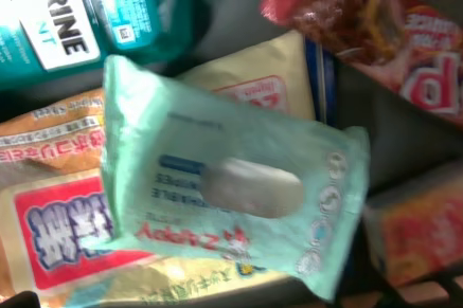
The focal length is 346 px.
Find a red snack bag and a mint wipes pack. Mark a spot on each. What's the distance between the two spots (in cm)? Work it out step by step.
Red snack bag: at (456, 73), depth ~ 16.4 cm
Mint wipes pack: at (227, 191), depth ~ 14.6 cm
Gap in the image plane ~ 12.5 cm
Depth gap = 16.4 - 14.6 = 1.8 cm
Straight-line distance = sqrt(gap in the image plane**2 + depth gap**2) = sqrt(12.5**2 + 1.8**2) = 12.6 cm
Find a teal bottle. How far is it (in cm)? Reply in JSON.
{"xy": [21, 42], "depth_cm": 13.3}
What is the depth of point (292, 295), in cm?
21.2
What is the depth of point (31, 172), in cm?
14.4
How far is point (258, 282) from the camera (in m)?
0.186
